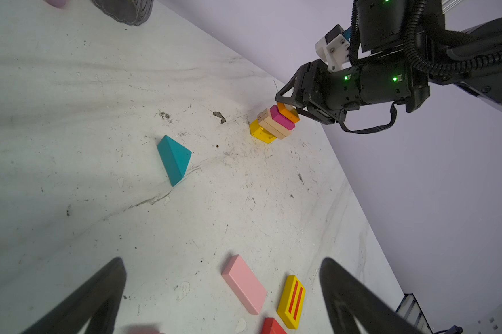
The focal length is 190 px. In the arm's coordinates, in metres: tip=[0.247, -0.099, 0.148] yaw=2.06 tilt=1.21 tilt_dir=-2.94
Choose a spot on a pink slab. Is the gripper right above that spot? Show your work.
Pink slab: at (238, 274)
Where the gripper would land: (135, 294)
Offset right in the image ≈ 0.113 m
Offset up in the image ≈ 0.021 m
Image right, in the arm's axes = (cos(yaw), sin(yaw)) = (cos(2.06), sin(2.06)) = (-0.470, 0.883)
Image up, in the arm's axes = (-sin(yaw), cos(yaw)) = (-0.883, -0.470)
Move = offset right * image right + offset up * image up = 0.113 * (-0.470, 0.883) + 0.021 * (-0.883, -0.470) = (-0.072, 0.090) m
Goal = tip + move = (0.247, -0.099) + (-0.072, 0.090) = (0.175, -0.009) m
Distance to move = sqrt((-0.072)^2 + 0.090^2) = 0.115 m
Lined up (within 0.02 m)? 0.115 >= 0.02, so no
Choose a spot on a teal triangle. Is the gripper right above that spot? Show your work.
Teal triangle: at (174, 153)
Where the gripper would land: (135, 294)
Offset right in the image ≈ 0.003 m
Offset up in the image ≈ 0.136 m
Image right, in the arm's axes = (cos(yaw), sin(yaw)) = (cos(2.06), sin(2.06)) = (-0.470, 0.883)
Image up, in the arm's axes = (-sin(yaw), cos(yaw)) = (-0.883, -0.470)
Move = offset right * image right + offset up * image up = 0.003 * (-0.470, 0.883) + 0.136 * (-0.883, -0.470) = (-0.121, -0.061) m
Goal = tip + move = (0.247, -0.099) + (-0.121, -0.061) = (0.126, -0.160) m
Distance to move = sqrt((-0.121)^2 + (-0.061)^2) = 0.136 m
Lined up (within 0.02 m)? 0.136 >= 0.02, so no
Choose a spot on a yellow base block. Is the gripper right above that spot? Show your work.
Yellow base block: at (290, 309)
Where the gripper would land: (135, 294)
Offset right in the image ≈ 0.204 m
Offset up in the image ≈ -0.011 m
Image right, in the arm's axes = (cos(yaw), sin(yaw)) = (cos(2.06), sin(2.06)) = (-0.470, 0.883)
Image up, in the arm's axes = (-sin(yaw), cos(yaw)) = (-0.883, -0.470)
Move = offset right * image right + offset up * image up = 0.204 * (-0.470, 0.883) + (-0.011) * (-0.883, -0.470) = (-0.086, 0.185) m
Goal = tip + move = (0.247, -0.099) + (-0.086, 0.185) = (0.161, 0.086) m
Distance to move = sqrt((-0.086)^2 + 0.185^2) = 0.204 m
Lined up (within 0.02 m)? 0.204 >= 0.02, so no
